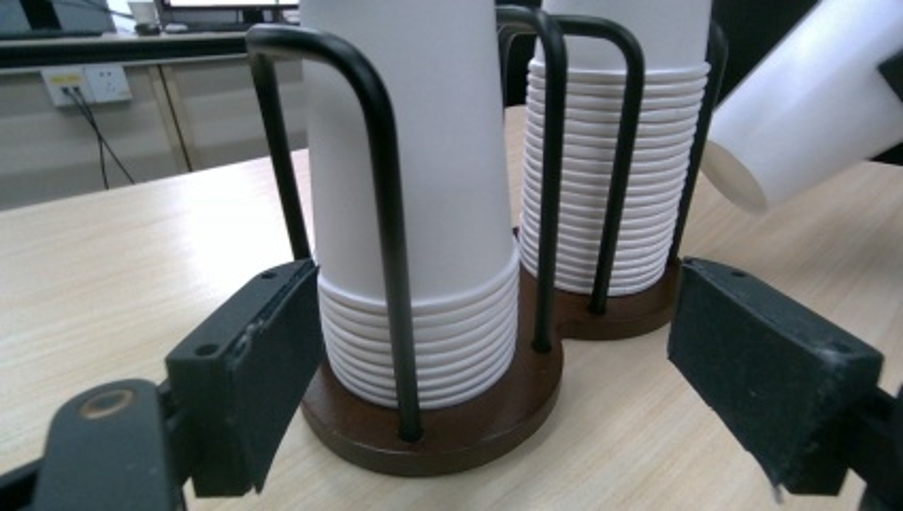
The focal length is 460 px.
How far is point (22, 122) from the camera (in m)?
1.180
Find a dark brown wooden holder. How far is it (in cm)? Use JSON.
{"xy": [475, 431], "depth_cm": 15.0}
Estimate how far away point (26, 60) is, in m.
0.965
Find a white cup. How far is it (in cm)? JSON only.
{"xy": [810, 116], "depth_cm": 20.1}
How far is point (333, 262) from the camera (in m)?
0.146
